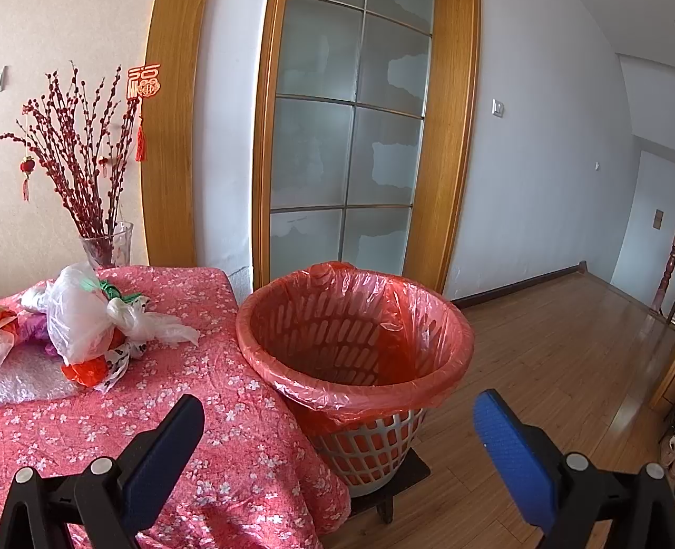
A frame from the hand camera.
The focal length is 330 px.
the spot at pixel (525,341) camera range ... 163.7 cm.
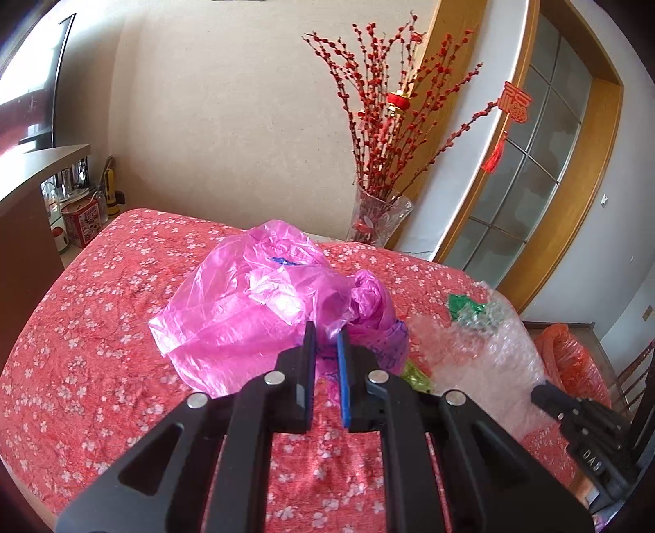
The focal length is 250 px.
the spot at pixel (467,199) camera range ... 83.2 cm.
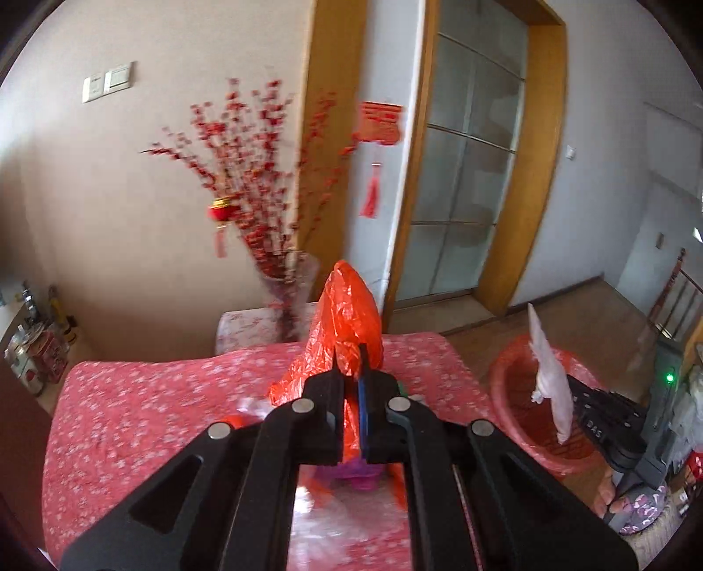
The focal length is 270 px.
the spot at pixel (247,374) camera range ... 34.5 cm.
